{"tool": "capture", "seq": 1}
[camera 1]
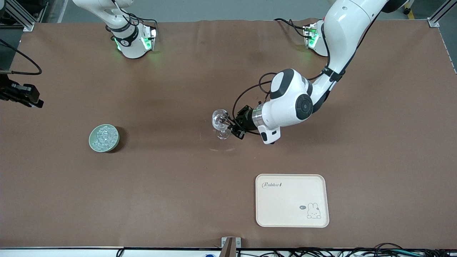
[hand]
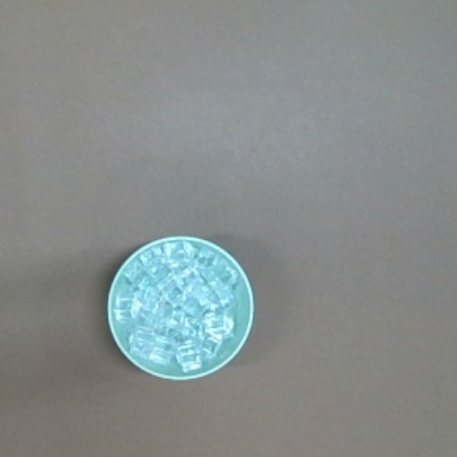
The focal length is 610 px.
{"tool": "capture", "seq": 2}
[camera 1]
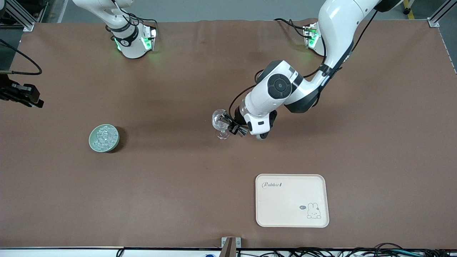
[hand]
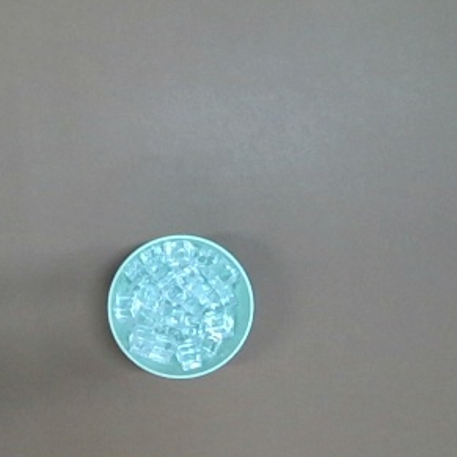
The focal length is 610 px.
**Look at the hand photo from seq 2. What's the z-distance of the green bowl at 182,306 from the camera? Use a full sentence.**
The green bowl at 182,306 sits 58.2 centimetres from the camera.

